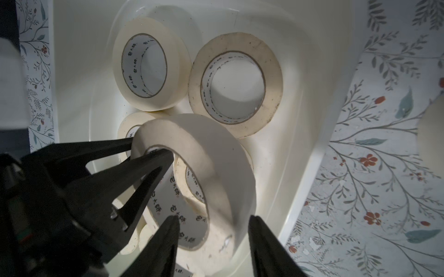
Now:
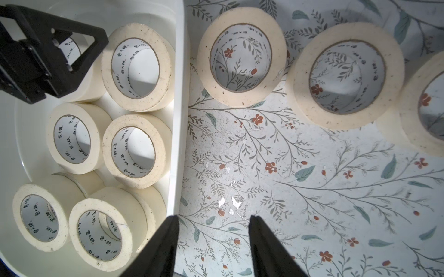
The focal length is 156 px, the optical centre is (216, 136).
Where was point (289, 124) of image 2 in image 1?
[416, 175]
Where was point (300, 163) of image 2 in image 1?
[419, 222]
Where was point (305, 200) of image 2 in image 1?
[412, 264]
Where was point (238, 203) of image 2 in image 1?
[317, 246]
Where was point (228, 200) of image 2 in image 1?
[304, 240]
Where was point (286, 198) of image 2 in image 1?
[384, 256]
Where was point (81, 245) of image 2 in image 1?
hidden
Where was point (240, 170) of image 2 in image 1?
[328, 212]
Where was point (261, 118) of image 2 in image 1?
[374, 160]
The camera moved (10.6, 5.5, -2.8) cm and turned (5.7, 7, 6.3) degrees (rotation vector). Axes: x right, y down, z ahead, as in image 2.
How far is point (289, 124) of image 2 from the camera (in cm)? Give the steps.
Same point in image 1: (416, 175)
Lens distortion: small
With the camera's turn undone = (416, 175) rotated by (-5.7, -7, -6.3) degrees = (379, 167)
Shift in x = 379 - 289 = 90 px
Pixels from centre = 379 - 216 = 163 px
Depth = (focal length * move right - pixels from centre * move ahead) / shift = (156 * 10.6 - 163 * (-2.8)) / 90 = (1653.6 - (-456.4)) / 90 = 2110 / 90 = 23.4 cm
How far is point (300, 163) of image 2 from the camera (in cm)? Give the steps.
Same point in image 1: (419, 222)
Lens distortion: small, but non-square pixels can throw off triangulation
Depth: about 24.2 cm
